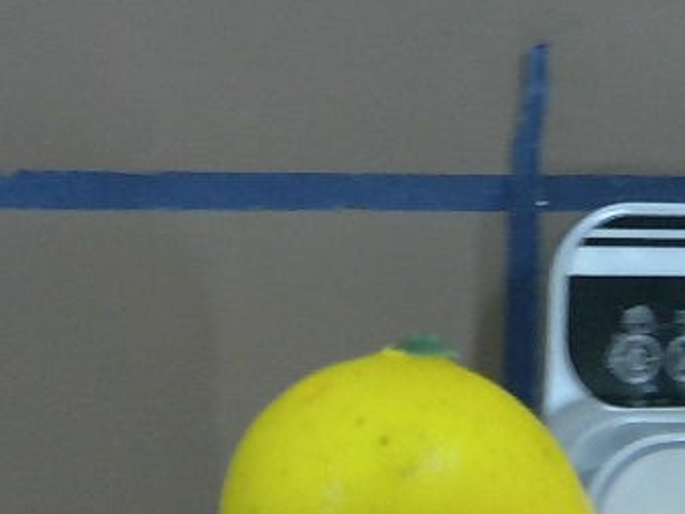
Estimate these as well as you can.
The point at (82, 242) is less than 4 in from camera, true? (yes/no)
No

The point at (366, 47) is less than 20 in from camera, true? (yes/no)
Yes

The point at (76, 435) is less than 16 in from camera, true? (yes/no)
Yes

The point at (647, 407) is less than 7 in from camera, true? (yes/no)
No

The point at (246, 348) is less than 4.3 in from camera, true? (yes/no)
No

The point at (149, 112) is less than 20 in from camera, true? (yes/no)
Yes

